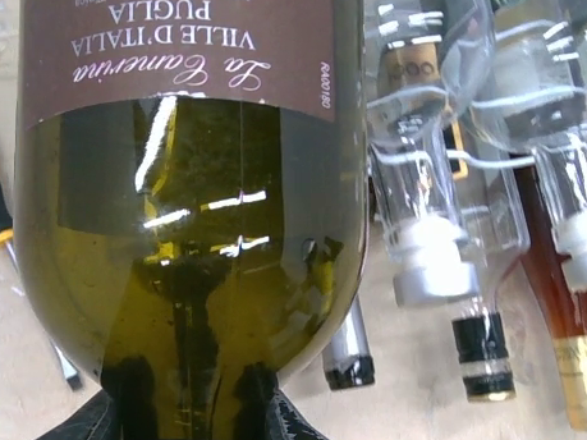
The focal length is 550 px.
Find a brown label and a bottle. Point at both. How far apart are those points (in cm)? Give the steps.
Brown label: at (122, 45), depth ≈ 8.7 cm
Bottle: at (189, 123), depth ≈ 8.6 cm
Gap in the image plane ≈ 1.7 cm
Depth gap = 8.7 - 8.6 = 0.1 cm
Straight-line distance = √(gap in the image plane² + depth gap²) = √(1.7² + 0.1²) = 1.7 cm
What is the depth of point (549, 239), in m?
0.369
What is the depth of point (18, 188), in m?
0.106
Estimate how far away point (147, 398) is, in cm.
10.2
